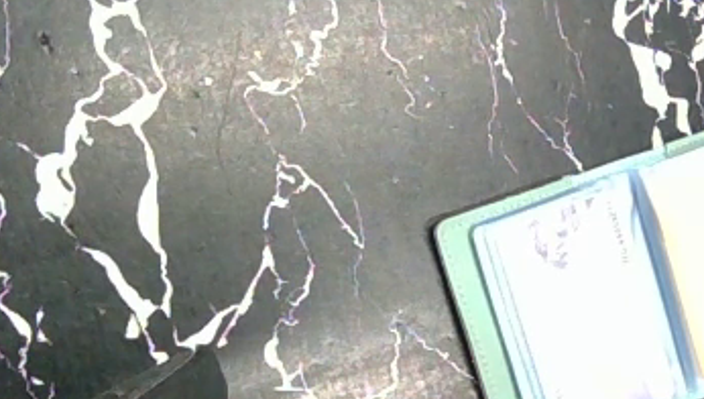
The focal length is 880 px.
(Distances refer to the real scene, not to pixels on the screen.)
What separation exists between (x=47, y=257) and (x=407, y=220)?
11.7 centimetres

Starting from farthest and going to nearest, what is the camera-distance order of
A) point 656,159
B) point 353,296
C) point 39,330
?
point 656,159
point 353,296
point 39,330

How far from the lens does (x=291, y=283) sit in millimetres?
305

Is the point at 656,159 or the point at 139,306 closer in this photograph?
the point at 139,306

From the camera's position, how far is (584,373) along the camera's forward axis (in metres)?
0.32

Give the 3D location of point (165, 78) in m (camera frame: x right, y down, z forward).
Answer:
(-0.058, -0.038, 0.298)

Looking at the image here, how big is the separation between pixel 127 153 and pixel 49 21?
0.148ft

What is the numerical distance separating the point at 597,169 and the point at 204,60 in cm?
14.8

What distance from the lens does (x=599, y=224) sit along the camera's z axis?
12.69 inches

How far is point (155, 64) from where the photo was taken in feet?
0.97

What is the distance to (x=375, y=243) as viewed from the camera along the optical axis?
0.31 meters

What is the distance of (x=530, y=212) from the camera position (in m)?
0.32

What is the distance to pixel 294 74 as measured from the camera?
12.11 inches

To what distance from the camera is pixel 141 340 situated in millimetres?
293

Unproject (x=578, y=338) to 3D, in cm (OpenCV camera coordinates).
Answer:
(8.6, 5.2, 32.1)

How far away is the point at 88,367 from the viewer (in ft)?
0.95

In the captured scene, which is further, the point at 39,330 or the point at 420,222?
the point at 420,222

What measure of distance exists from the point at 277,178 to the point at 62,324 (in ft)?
0.27

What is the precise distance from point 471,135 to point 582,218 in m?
0.05

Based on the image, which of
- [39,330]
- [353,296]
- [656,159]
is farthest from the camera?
[656,159]

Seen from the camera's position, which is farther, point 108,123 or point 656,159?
point 656,159

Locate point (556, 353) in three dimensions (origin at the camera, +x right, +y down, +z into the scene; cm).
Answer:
(7.7, 5.7, 32.0)
